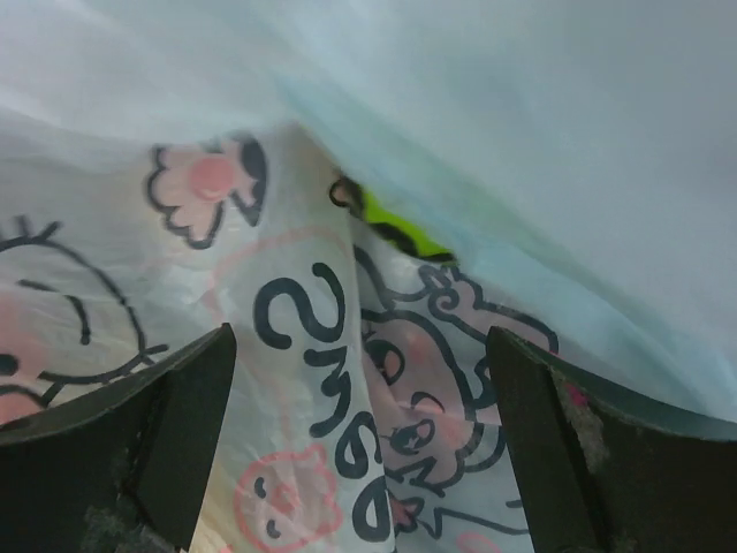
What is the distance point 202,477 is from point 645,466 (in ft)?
0.34

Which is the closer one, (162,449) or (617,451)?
(617,451)

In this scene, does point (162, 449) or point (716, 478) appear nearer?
point (716, 478)

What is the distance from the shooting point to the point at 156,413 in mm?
94

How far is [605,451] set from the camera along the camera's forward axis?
0.255ft

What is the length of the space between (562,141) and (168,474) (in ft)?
0.57

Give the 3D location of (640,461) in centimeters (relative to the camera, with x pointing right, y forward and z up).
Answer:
(4.2, 6.8, -2.8)

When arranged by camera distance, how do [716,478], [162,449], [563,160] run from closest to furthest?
1. [716,478]
2. [162,449]
3. [563,160]

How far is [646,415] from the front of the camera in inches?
3.03

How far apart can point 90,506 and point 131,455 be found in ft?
0.04

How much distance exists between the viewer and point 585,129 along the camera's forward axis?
0.17m

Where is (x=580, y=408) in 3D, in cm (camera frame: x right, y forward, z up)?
(4.2, 8.7, -2.5)

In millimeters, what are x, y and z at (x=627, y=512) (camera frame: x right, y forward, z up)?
(42, 72, -38)

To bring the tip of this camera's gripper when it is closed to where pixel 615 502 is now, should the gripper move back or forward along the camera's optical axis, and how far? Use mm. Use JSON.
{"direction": "back", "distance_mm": 74}

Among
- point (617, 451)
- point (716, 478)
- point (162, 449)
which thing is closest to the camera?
point (716, 478)

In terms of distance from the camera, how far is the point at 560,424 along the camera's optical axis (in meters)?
0.10

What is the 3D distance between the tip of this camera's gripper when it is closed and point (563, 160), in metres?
0.11

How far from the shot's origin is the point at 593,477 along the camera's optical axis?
82mm

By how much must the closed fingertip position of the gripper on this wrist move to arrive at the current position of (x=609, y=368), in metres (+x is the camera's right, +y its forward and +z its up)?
(0.089, 0.010, -0.012)

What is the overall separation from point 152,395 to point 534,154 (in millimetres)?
159

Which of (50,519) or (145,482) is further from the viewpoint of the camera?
(145,482)

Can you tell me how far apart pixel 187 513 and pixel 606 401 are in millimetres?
100

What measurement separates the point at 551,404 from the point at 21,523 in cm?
9.7

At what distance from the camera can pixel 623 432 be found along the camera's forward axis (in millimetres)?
72

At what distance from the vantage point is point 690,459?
0.189 ft

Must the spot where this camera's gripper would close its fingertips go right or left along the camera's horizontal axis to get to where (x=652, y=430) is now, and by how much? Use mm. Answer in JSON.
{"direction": "right", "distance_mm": 45}

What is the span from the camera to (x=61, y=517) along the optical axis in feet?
0.22
